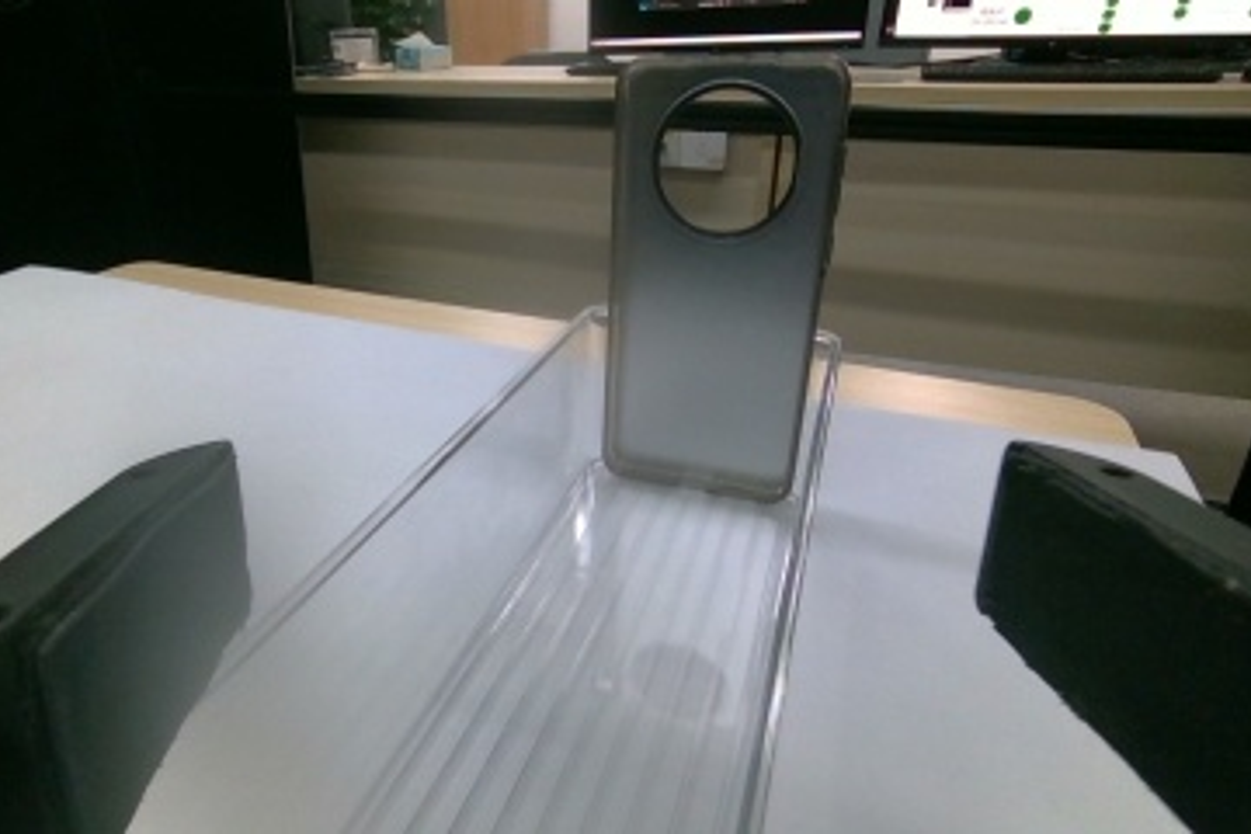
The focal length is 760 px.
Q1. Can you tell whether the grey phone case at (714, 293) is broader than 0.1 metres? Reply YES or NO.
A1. NO

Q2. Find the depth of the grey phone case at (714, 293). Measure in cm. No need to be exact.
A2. around 29 centimetres

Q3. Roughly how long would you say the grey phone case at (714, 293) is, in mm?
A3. around 163 millimetres

